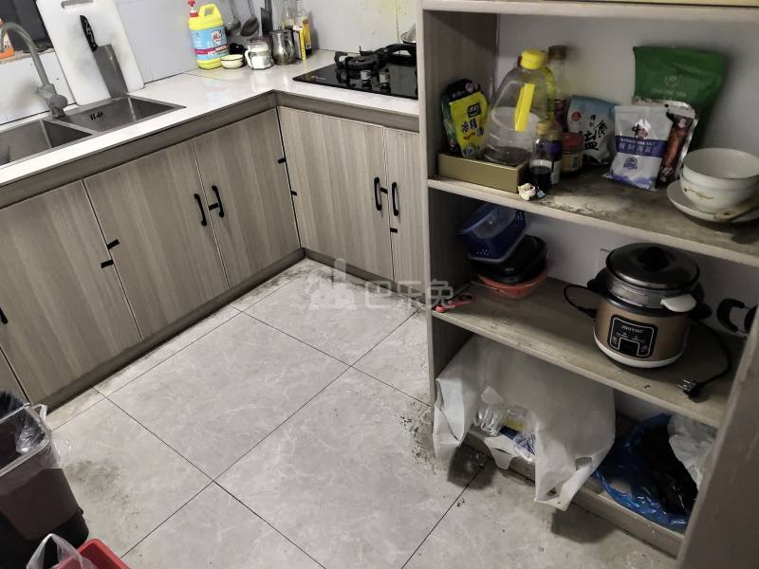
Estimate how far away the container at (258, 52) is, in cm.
262.6
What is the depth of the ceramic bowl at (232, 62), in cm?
268.5
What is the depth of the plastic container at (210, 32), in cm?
268.3
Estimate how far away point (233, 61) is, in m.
2.66
